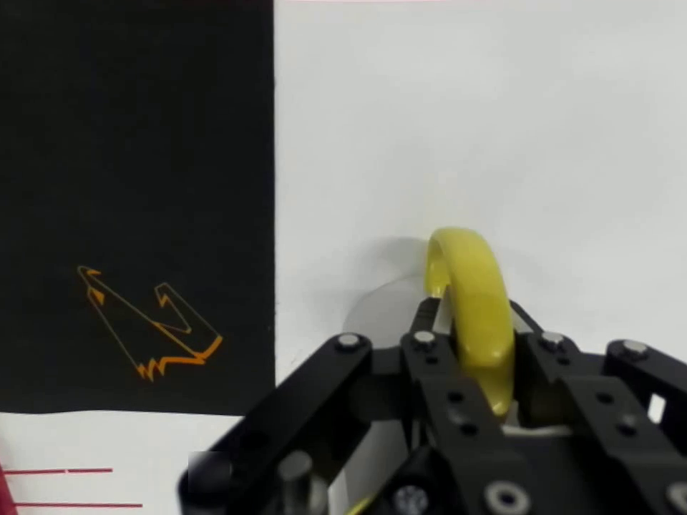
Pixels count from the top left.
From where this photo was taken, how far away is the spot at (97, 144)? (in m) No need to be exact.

0.18 m

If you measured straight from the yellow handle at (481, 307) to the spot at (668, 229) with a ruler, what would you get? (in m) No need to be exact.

0.12 m

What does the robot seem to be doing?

It seems to be grasping or reaching for an object with its gripper.

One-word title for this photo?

Grasping

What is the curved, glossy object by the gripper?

It is a yellow loop that looks like a handle.

